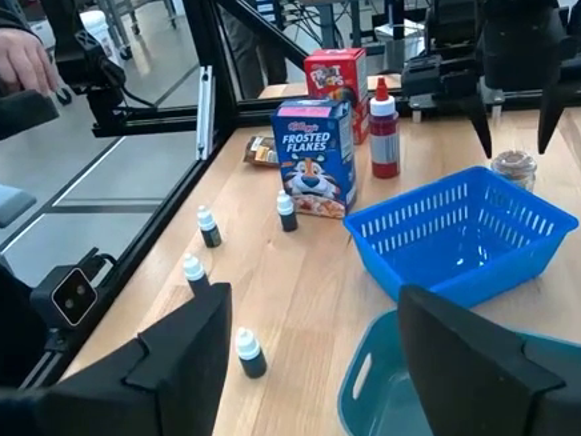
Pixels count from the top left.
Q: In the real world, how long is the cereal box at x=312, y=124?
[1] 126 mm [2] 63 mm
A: [1]
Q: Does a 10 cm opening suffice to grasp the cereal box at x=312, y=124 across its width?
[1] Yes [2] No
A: [1]
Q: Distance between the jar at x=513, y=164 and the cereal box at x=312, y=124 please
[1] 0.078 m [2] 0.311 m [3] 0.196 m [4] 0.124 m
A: [3]
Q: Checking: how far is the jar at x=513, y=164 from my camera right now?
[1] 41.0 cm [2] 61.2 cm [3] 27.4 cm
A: [1]
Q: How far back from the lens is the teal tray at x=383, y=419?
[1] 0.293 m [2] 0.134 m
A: [1]
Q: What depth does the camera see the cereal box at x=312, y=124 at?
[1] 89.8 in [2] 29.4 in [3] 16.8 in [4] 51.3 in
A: [3]
